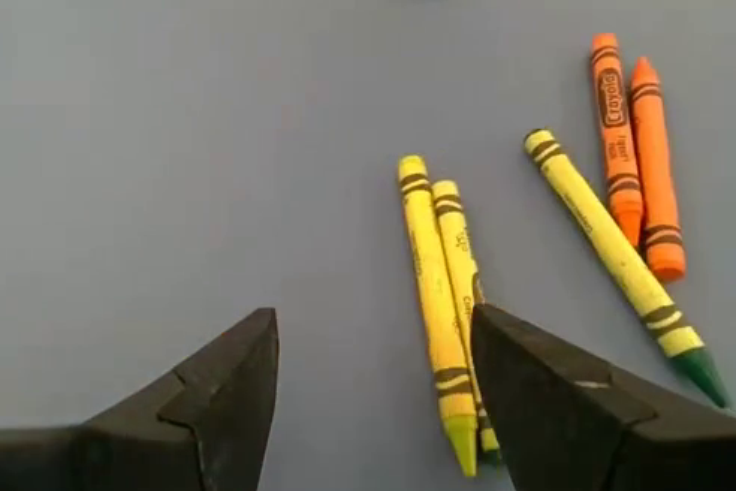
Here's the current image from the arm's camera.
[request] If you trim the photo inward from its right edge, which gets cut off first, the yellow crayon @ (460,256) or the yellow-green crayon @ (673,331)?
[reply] The yellow-green crayon
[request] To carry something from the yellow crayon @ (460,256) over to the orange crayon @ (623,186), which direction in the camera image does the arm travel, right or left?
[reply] Right
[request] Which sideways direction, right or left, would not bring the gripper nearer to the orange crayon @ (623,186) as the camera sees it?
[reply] Left
